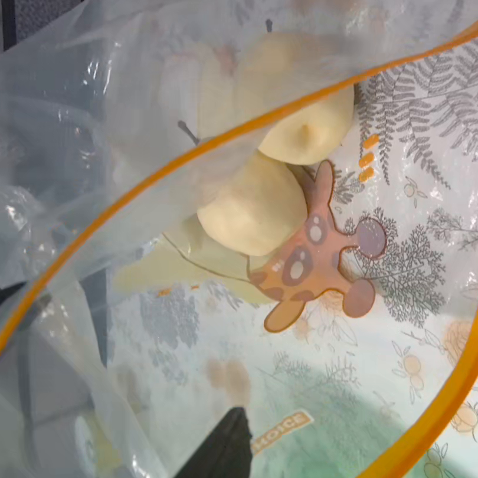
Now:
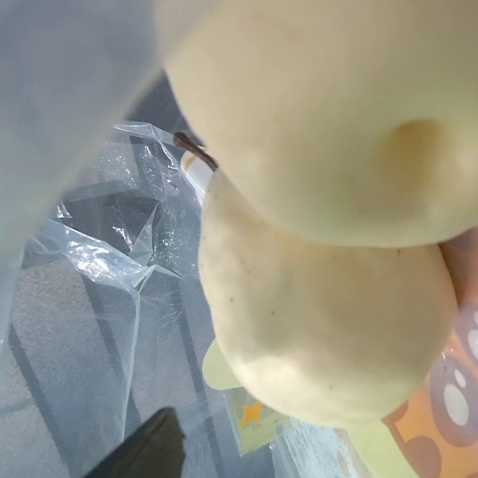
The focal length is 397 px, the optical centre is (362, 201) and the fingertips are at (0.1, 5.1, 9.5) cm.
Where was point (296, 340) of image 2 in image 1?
[250, 201]
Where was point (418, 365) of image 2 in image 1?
[292, 225]
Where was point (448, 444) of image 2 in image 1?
[288, 287]
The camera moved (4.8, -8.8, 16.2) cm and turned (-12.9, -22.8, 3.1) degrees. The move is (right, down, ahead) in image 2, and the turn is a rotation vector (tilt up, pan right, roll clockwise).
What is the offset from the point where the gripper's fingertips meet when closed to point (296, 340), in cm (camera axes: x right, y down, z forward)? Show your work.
In image 1: (250, 201)
Lens distortion: small
Corrected for the turn = (250, 201) rotated by (12.9, 22.8, -3.1) degrees = (409, 112)
Parallax in y = 112 − 340 = -228 px
Pixels from centre = 112 − 201 = -89 px
Depth = (focal length × move down − pixels from centre × move ahead) ÷ parallax = (397 × (-8.8) − (-89) × 16.2) ÷ (-228) = (-3493.6 − (-1441.8)) ÷ (-228) = -2051.8 ÷ (-228) = 9.0 cm
Right of the camera ≈ -1.5 cm
Down from the camera ≈ 2.9 cm
From the fingertips = (right, down, depth) − fingertips = (-1.5, 2.9, 9.0) − (0.1, 5.1, 9.5) = (-1.6, -2.2, -0.5) cm
Is that point where the fingertips would close? no
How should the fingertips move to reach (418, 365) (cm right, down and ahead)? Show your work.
In image 1: (292, 225)
Lens distortion: small
Corrected for the turn = (292, 225) rotated by (12.9, 22.8, -3.1) degrees = (452, 133)
Parallax in y = 133 − 365 = -232 px
Pixels from centre = 133 − 201 = -68 px
Depth = (focal length × move down − pixels from centre × move ahead) ÷ parallax = (397 × (-8.8) − (-68) × 16.2) ÷ (-232) = (-3493.6 − (-1101.6)) ÷ (-232) = -2392 ÷ (-232) = 10.3 cm
Right of the camera ≈ 1.4 cm
Down from the camera ≈ 4.0 cm
From the fingertips = (right, down, depth) − fingertips = (1.4, 4.0, 10.3) − (0.1, 5.1, 9.5) = (1.3, -1.1, 0.8) cm
Is that point where the fingertips would close? maybe
